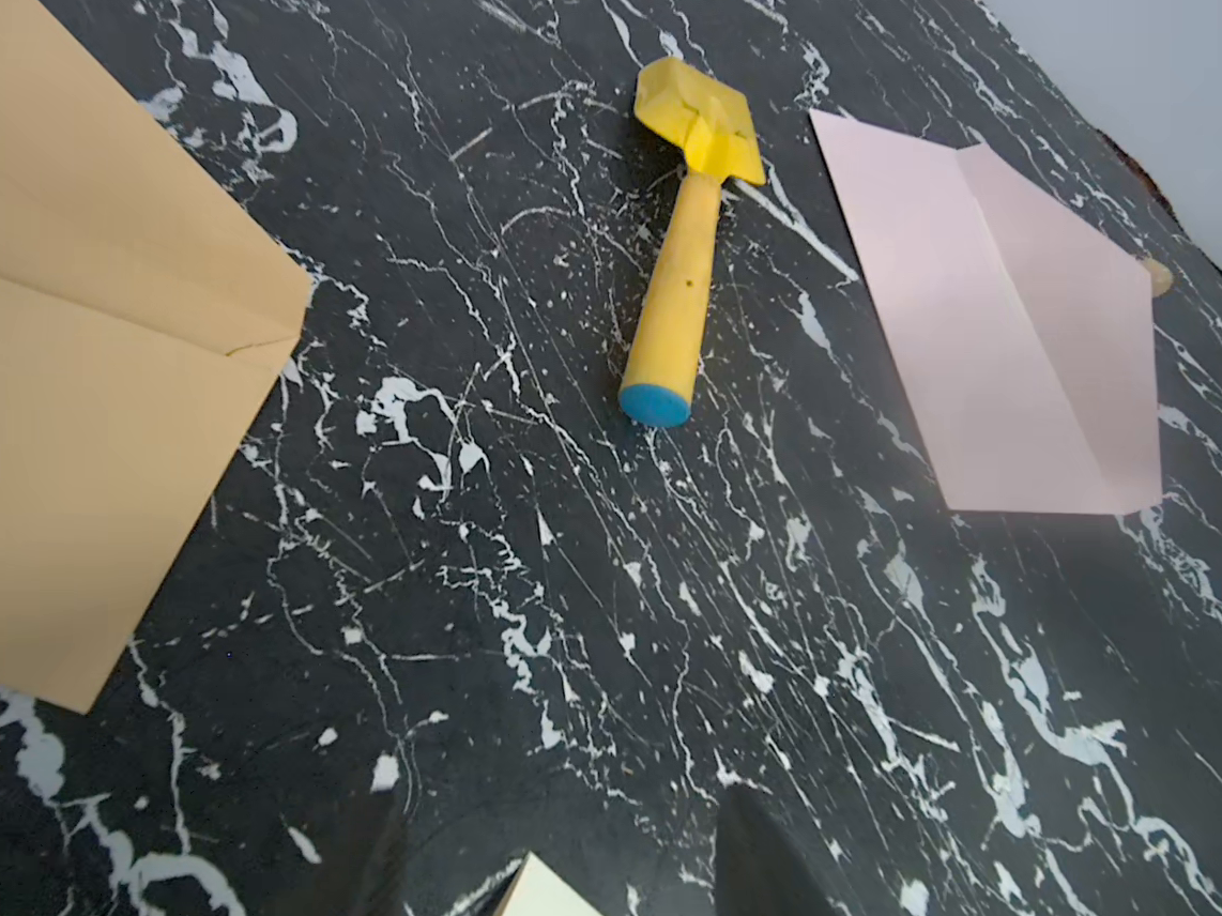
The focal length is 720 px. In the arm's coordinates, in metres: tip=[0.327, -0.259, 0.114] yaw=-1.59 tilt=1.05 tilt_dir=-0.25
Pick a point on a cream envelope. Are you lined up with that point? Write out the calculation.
Cream envelope: pixel (1011, 304)
Where the gripper would land if lowered vertically: (415, 851)
Error right in the image ≈ 0.289 m
Error up in the image ≈ 0.236 m
Image right, in the arm's axes = (cos(yaw), sin(yaw)) = (cos(-1.59), sin(-1.59)) = (-0.019, -1.000)
Image up, in the arm's axes = (-sin(yaw), cos(yaw)) = (1.000, -0.019)
Move = error right · image right + error up · image up = 0.289 · (-0.019, -1.000) + 0.236 · (1.000, -0.019) = (0.231, -0.293) m
Target = tip + move = (0.327, -0.259) + (0.231, -0.293) = (0.558, -0.552) m
Length of the move = √(0.231² + (-0.293)²) = 0.373 m
Lined up (within 0.02 m)? 0.373 ≥ 0.02, so no
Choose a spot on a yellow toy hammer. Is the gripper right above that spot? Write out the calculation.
Yellow toy hammer: pixel (698, 111)
Where the gripper would land if lowered vertically: (415, 851)
Error right in the image ≈ 0.087 m
Error up in the image ≈ 0.255 m
Image right, in the arm's axes = (cos(yaw), sin(yaw)) = (cos(-1.59), sin(-1.59)) = (-0.019, -1.000)
Image up, in the arm's axes = (-sin(yaw), cos(yaw)) = (1.000, -0.019)
Move = error right · image right + error up · image up = 0.087 · (-0.019, -1.000) + 0.255 · (1.000, -0.019) = (0.253, -0.092) m
Target = tip + move = (0.327, -0.259) + (0.253, -0.092) = (0.580, -0.351) m
Length of the move = √(0.253² + (-0.092)²) = 0.269 m
Lined up (within 0.02 m)? 0.269 ≥ 0.02, so no
